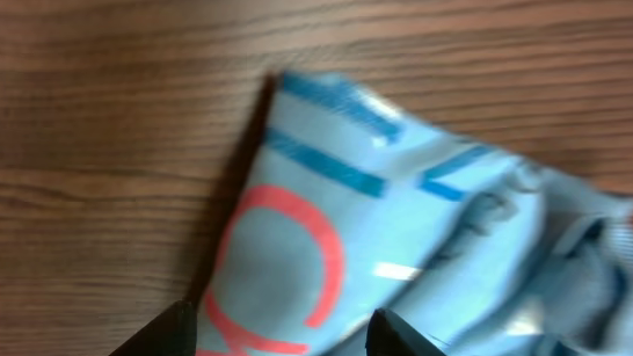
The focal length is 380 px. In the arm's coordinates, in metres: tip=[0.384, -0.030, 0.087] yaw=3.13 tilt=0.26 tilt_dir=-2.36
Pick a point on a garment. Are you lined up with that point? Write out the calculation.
Garment: at (398, 217)
Spot straight below the gripper: (258, 241)
Offset right in the image ≈ 0.051 m
Offset up in the image ≈ 0.011 m
Image right, in the arm's axes = (cos(yaw), sin(yaw)) = (cos(3.13), sin(3.13)) = (-1.000, 0.012)
Image up, in the arm's axes = (-sin(yaw), cos(yaw)) = (-0.012, -1.000)
Move = offset right × image right + offset up × image up = 0.051 × (-1.000, 0.012) + 0.011 × (-0.012, -1.000) = (-0.051, -0.010) m
Goal = tip + move = (0.384, -0.030) + (-0.051, -0.010) = (0.333, -0.040) m
Distance to move = √((-0.051)² + (-0.010)²) = 0.052 m
Lined up (within 0.02 m)? 0.052 ≥ 0.02, so no
